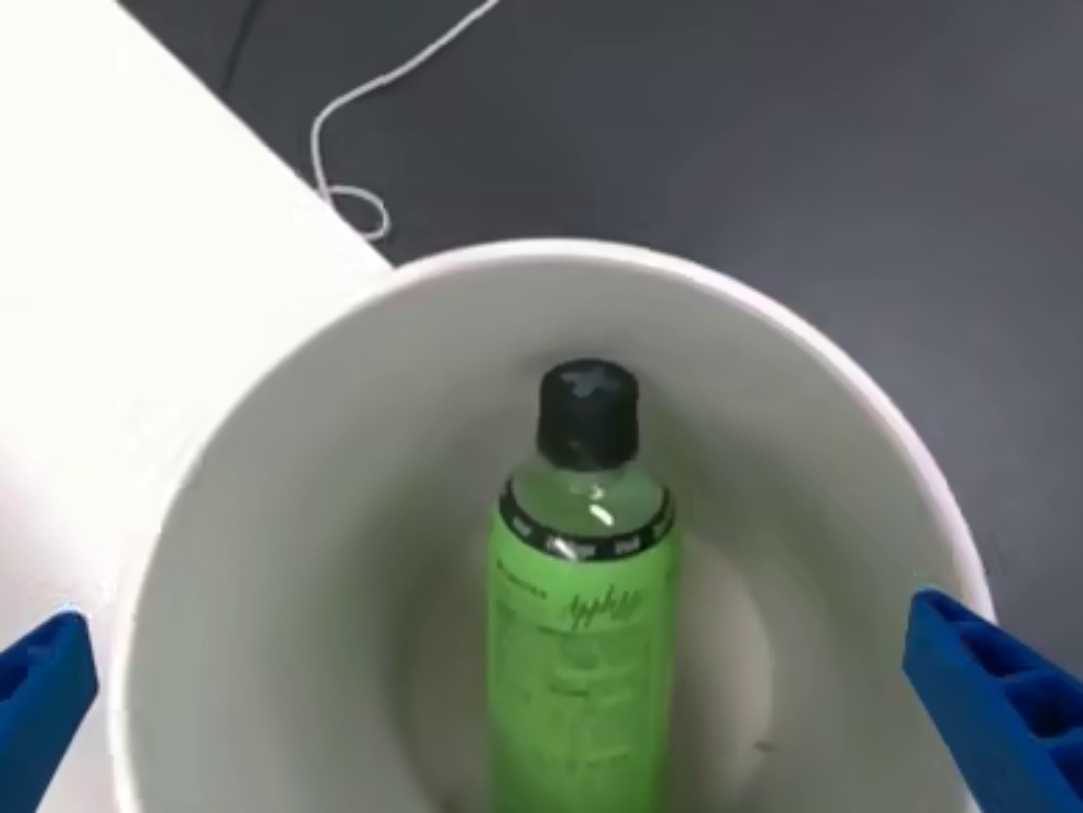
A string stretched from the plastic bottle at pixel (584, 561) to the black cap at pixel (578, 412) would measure 46 mm.
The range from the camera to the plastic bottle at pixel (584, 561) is 328 mm.
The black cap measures 29 mm across.
